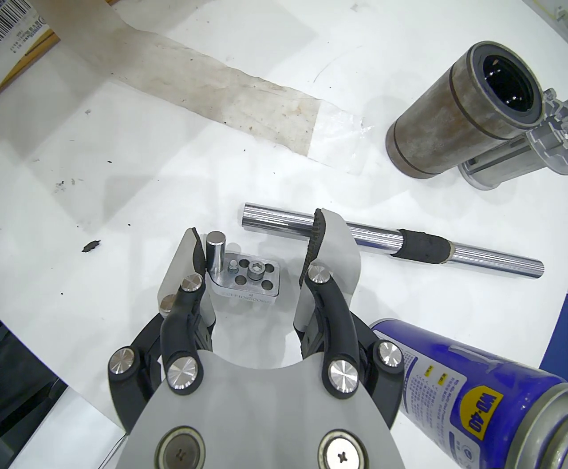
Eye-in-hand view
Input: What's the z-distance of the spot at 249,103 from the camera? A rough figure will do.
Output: 6 in
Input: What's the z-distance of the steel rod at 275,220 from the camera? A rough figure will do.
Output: 5 in
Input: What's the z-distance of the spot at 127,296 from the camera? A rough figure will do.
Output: 5 in
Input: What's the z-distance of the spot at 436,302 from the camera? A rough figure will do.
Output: 5 in
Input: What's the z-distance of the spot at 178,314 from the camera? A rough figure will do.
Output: 3 in
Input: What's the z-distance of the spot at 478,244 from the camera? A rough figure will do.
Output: 6 in
